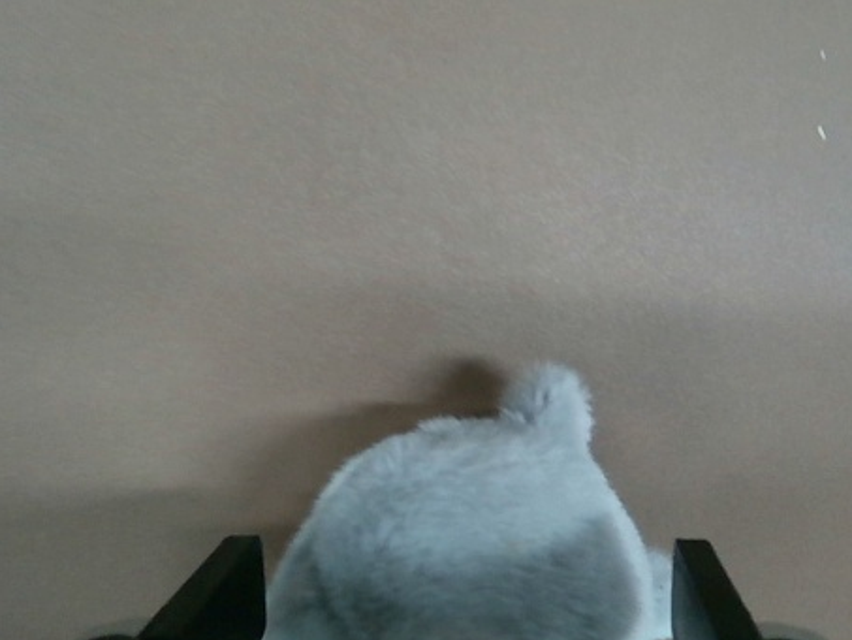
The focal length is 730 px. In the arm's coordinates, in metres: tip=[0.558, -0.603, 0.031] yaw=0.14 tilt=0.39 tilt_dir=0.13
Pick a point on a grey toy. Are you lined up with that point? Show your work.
Grey toy: pixel (461, 507)
Spot straight below the gripper: (468, 583)
Offset right in the image ≈ -0.005 m
Offset up in the image ≈ 0.022 m
Image right, in the arm's axes = (cos(yaw), sin(yaw)) = (cos(0.14), sin(0.14)) = (0.990, 0.140)
Image up, in the arm's axes = (-sin(yaw), cos(yaw)) = (-0.140, 0.990)
Move = offset right · image right + offset up · image up = -0.005 · (0.990, 0.140) + 0.022 · (-0.140, 0.990) = (-0.008, 0.021) m
Target = tip + move = (0.558, -0.603) + (-0.008, 0.021) = (0.550, -0.582) m
Length of the move = √((-0.008)² + 0.021²) = 0.022 m
Lined up (within 0.02 m)? 0.022 ≥ 0.02, so no
